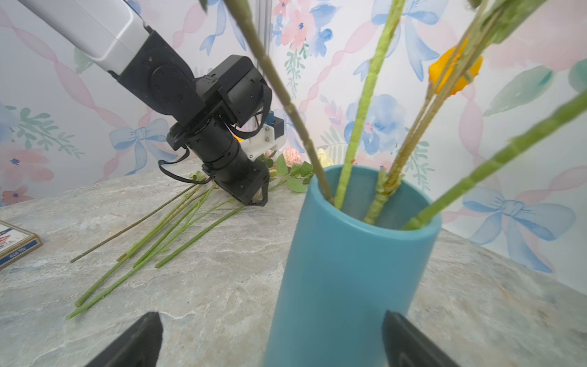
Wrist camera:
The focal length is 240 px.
From the camera, how far is the vase near 347,272, in inches?

4.8 inches.

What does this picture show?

A blue vase holding flower stems stands on a grey marbled surface, while a black and white robot arm reaches towards more flowers lying behind it, in front of a floral, ribbon-patterned backdrop.

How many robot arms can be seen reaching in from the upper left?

Just one

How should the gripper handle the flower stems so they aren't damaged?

Grip them lightly, since a hard squeeze could crush or snap the thin stems.

